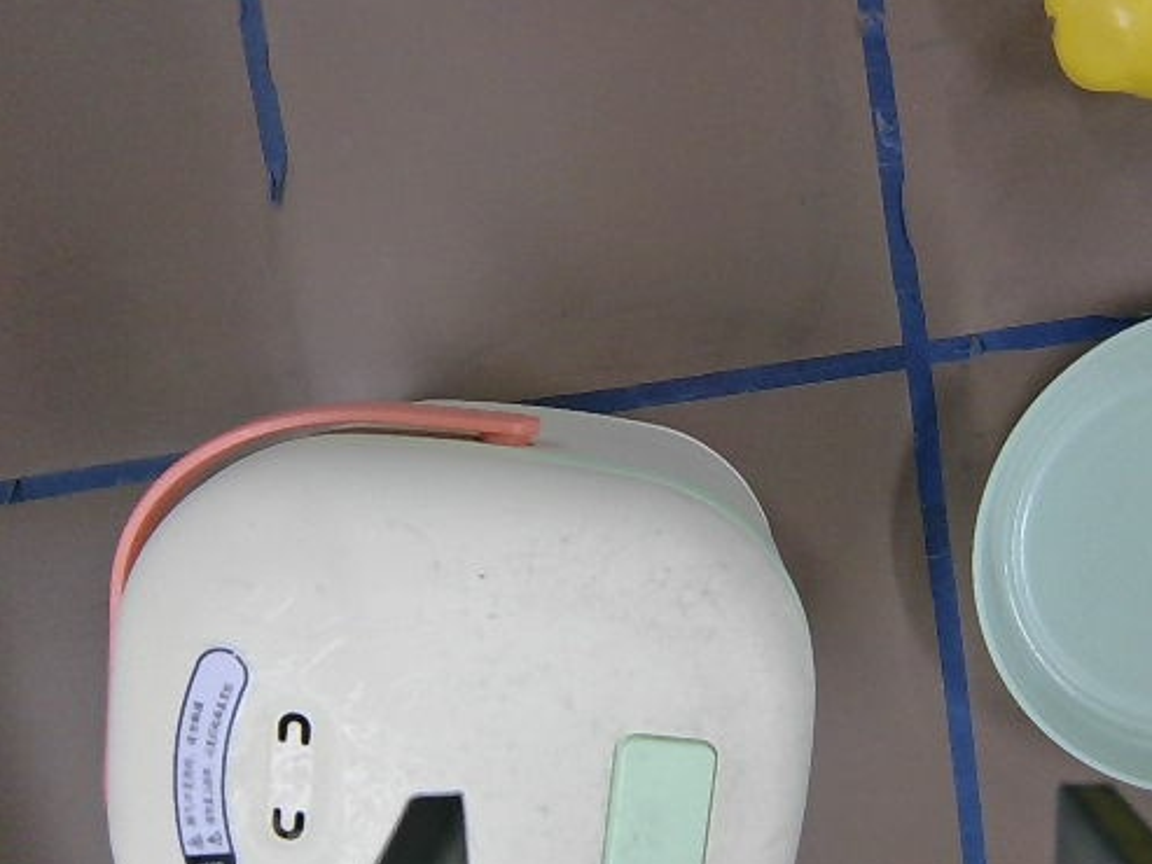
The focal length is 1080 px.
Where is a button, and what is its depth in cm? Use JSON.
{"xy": [660, 813], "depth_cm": 27.6}
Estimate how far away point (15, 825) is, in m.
0.48
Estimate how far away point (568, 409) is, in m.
0.45
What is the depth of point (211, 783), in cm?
27.7
